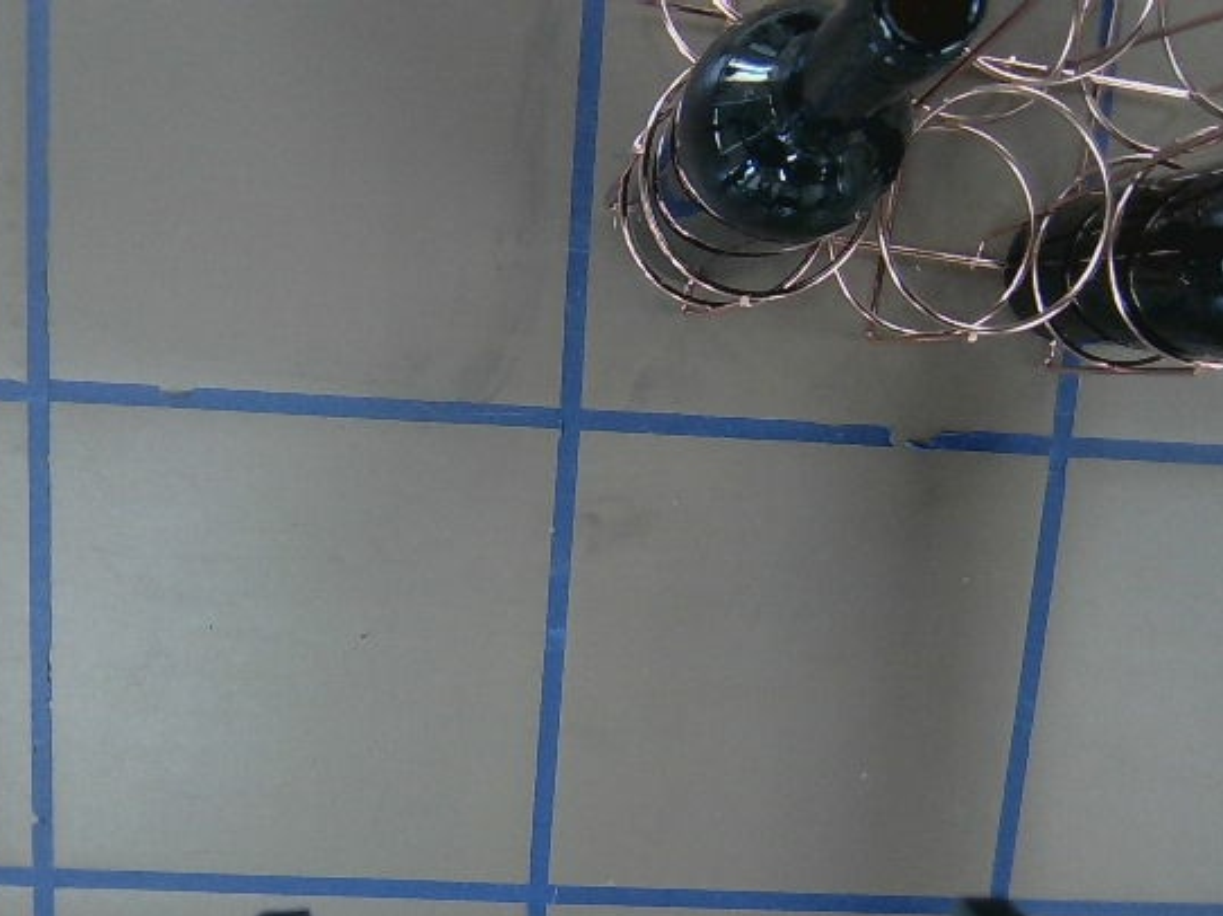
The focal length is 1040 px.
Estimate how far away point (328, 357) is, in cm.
48.0
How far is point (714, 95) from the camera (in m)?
0.312
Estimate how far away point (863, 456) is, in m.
0.498
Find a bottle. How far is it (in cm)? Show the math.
Pixel: (793, 122)
Opposite edges: (714, 45), (903, 151)
Size in pixels = √((903 - 714)² + (151 - 45)²) = 217 px
Real size ≈ 6.5 cm
Distance = focal length × real size / size in pixels = 1040 × 6.5 / 217 = 31.2 cm
